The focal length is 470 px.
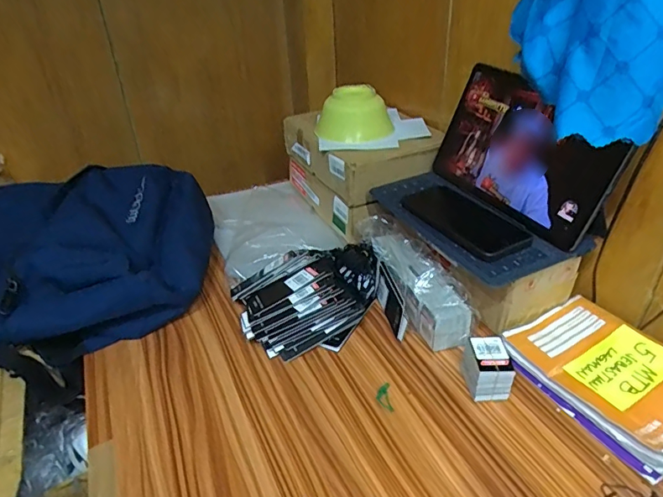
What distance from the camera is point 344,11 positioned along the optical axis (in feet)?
3.491

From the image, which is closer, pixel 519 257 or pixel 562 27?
pixel 562 27

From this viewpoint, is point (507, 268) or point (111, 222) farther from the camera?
point (111, 222)

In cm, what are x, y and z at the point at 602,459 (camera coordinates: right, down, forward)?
(26.2, 20.4, 45.7)

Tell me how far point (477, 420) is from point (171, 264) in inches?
19.35

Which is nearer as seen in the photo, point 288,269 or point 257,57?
point 288,269

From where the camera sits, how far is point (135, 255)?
585 mm

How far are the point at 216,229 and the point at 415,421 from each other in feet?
1.601

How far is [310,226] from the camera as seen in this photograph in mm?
811

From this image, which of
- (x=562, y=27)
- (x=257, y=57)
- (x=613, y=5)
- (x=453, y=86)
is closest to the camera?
(x=613, y=5)

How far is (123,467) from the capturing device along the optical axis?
474 mm

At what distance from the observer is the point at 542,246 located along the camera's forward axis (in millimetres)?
572

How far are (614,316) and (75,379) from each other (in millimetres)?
694

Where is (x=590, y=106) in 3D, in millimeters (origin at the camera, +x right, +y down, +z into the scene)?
(230, -126, 419)

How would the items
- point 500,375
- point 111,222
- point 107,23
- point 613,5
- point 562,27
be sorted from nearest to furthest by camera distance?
point 613,5 < point 562,27 < point 500,375 < point 111,222 < point 107,23

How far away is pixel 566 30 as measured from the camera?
17.11 inches

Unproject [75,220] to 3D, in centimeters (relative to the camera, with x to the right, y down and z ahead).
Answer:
(-35.7, -3.9, 65.8)

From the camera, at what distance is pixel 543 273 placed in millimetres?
559

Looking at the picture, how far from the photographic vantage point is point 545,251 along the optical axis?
56.5 centimetres

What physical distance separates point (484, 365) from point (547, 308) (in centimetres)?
16.7

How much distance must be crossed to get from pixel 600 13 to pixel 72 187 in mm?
701

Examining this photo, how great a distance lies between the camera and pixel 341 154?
2.462ft

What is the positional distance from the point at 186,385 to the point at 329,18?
885 mm
